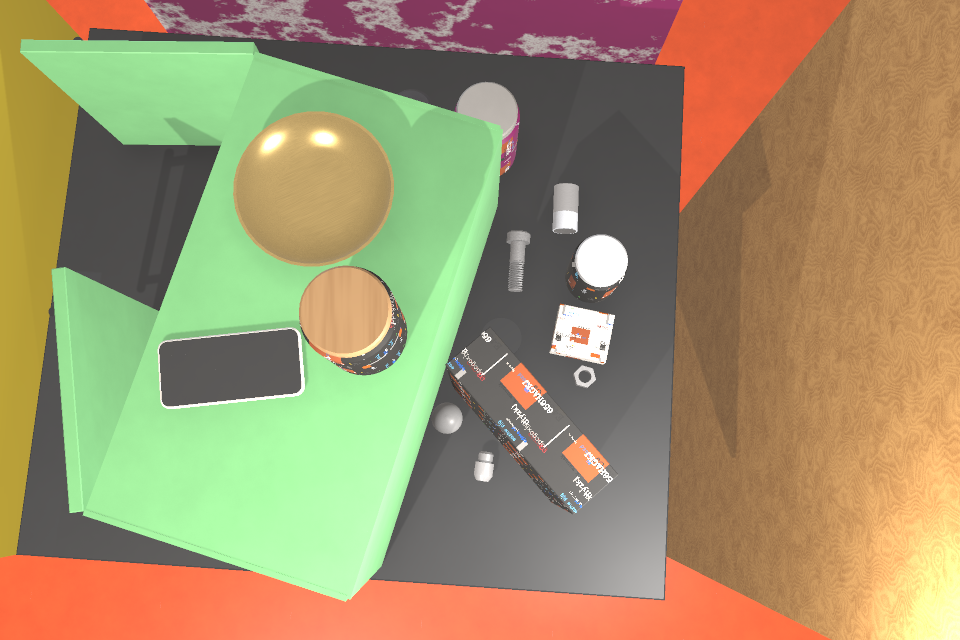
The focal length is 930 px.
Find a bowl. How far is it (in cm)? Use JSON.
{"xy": [313, 188], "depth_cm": 95.5}
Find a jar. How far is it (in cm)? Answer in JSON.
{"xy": [596, 268], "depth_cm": 112.6}
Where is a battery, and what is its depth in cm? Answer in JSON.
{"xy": [565, 208], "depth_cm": 122.3}
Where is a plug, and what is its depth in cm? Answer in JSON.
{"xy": [484, 466], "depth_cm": 118.2}
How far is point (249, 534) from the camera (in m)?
0.906
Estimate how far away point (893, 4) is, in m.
0.980
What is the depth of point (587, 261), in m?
1.127
